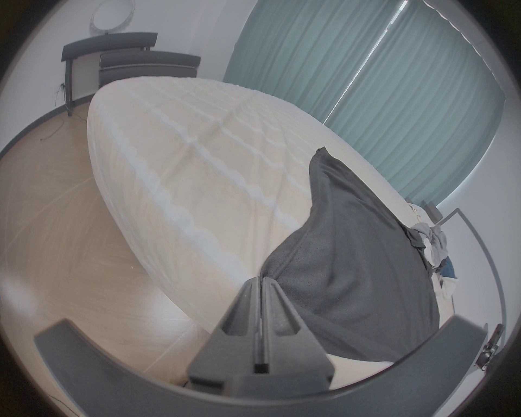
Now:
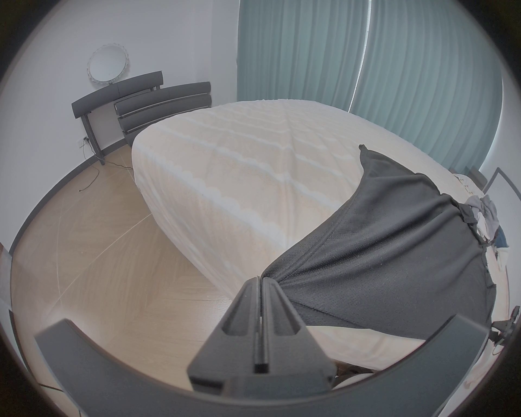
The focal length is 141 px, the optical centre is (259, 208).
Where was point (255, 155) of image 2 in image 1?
[181, 121]
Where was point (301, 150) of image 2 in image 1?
[232, 127]
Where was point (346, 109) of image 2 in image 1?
[321, 119]
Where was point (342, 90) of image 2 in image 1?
[324, 102]
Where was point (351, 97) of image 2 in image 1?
[330, 110]
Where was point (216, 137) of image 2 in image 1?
[160, 101]
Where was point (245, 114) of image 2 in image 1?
[205, 90]
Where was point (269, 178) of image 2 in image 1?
[178, 140]
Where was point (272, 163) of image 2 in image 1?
[192, 129]
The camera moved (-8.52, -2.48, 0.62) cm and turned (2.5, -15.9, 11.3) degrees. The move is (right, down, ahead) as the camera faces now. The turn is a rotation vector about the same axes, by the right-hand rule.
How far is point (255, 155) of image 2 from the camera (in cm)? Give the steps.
Match in image 1: (181, 121)
Lens distortion: too large to triangulate
Estimated depth ~ 21.0 cm
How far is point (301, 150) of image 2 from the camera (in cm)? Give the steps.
Match in image 1: (232, 127)
Lens distortion: too large to triangulate
Estimated depth ~ 23.9 cm
